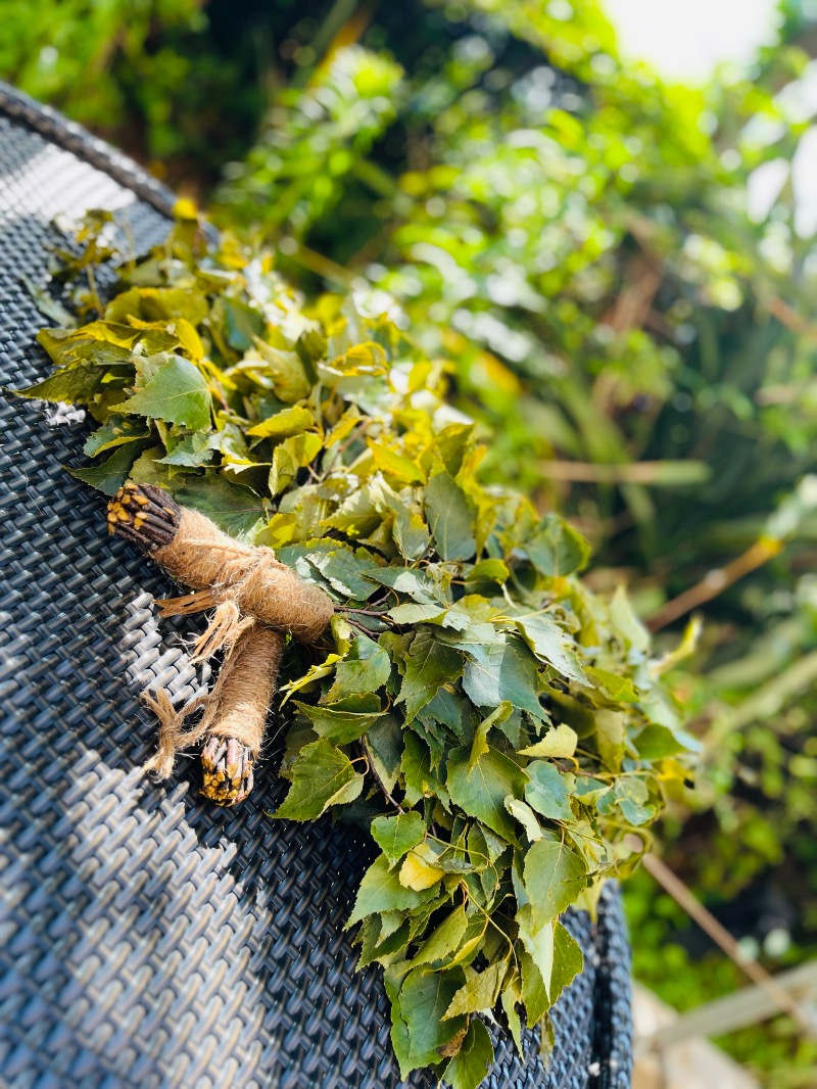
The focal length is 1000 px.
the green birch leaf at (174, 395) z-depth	570 millimeters
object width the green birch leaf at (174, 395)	38 millimeters
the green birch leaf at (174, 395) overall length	55 millimeters
